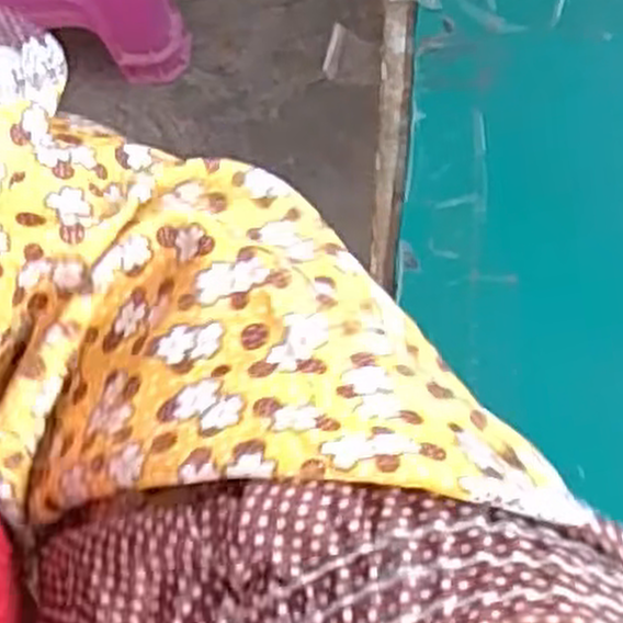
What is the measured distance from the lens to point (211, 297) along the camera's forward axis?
0.189 m

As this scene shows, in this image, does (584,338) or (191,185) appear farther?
(584,338)

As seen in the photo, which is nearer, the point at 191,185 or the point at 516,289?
the point at 191,185

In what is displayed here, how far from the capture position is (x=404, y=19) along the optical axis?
31.4cm

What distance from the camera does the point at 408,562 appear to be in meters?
0.147

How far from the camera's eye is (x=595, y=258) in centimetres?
27.2

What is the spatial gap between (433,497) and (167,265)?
0.274 feet

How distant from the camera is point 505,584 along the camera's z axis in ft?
0.466

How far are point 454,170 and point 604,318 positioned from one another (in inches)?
2.74

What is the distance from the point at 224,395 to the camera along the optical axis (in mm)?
174

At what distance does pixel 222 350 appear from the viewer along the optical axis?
0.183 m

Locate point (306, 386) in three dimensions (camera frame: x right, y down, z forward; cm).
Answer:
(0.0, 1.4, 17.0)

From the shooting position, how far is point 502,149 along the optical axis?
0.289 m

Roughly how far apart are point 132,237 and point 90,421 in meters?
0.039

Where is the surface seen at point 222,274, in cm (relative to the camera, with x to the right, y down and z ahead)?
(-1.8, -0.8, 19.1)

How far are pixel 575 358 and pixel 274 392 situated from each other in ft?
0.420

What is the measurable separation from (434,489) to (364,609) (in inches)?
0.85

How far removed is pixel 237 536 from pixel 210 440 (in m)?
0.021

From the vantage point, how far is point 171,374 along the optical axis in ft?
0.604

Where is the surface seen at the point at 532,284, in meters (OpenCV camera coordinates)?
(0.071, -0.009, 0.273)
